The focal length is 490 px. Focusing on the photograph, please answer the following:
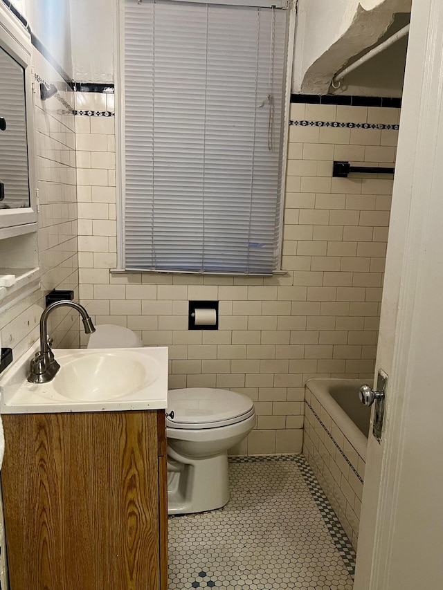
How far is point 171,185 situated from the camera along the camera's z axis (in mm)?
2602

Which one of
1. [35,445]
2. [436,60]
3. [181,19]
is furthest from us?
[181,19]

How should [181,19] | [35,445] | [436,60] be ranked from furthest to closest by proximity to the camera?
[181,19] > [35,445] > [436,60]

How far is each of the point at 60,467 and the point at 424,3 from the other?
1484 millimetres

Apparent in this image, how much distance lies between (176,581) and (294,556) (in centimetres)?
52

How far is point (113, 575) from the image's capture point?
5.02 feet

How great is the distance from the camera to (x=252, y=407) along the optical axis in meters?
2.42

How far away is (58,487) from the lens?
4.79ft

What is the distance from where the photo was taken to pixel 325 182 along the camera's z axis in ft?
8.89

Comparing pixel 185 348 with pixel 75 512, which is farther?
pixel 185 348

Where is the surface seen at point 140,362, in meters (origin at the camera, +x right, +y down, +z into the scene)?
(-0.30, 0.25, 1.80)

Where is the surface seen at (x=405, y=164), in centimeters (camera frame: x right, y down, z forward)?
(39, -28, 103)

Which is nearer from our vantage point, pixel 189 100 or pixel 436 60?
pixel 436 60

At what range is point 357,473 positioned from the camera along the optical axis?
211cm

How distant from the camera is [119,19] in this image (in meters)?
2.45

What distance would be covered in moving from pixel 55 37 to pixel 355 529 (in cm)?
250

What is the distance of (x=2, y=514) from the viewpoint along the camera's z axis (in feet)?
4.66

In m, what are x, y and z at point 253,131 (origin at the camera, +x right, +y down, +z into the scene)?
(0.17, -0.87, 2.59)

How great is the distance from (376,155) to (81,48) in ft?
5.43

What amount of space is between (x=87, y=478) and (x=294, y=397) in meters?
1.69

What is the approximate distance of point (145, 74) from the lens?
2492 millimetres

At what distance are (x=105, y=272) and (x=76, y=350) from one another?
864 mm
